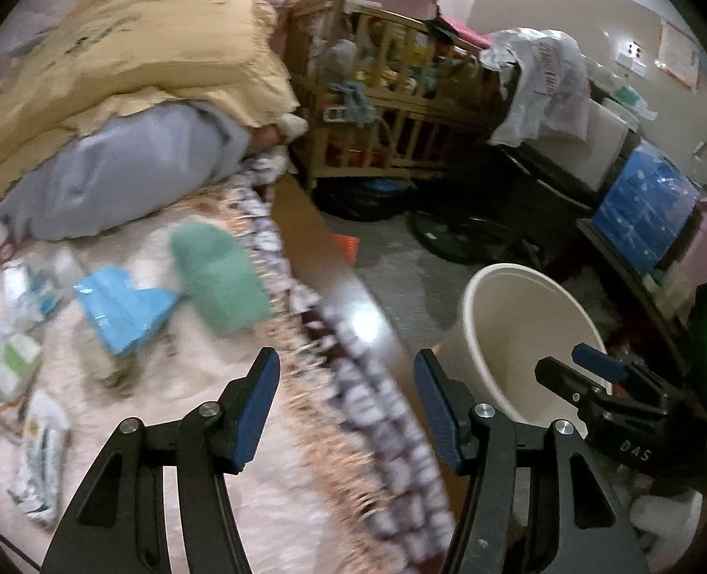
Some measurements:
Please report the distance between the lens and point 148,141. 22.0cm
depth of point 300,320 23.6cm
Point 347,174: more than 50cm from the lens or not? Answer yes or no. yes
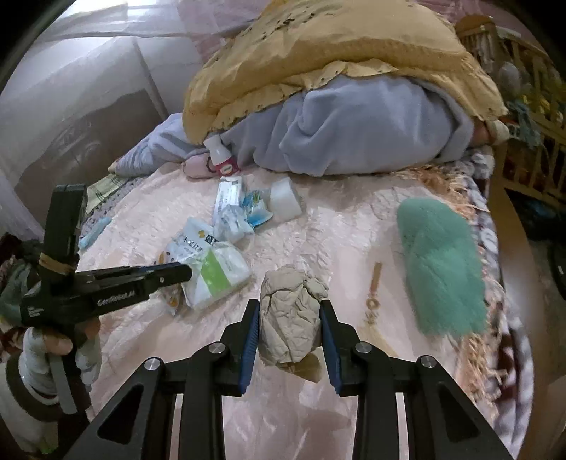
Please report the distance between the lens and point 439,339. 12.1cm
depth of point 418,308 14.0cm
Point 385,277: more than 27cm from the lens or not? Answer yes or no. no
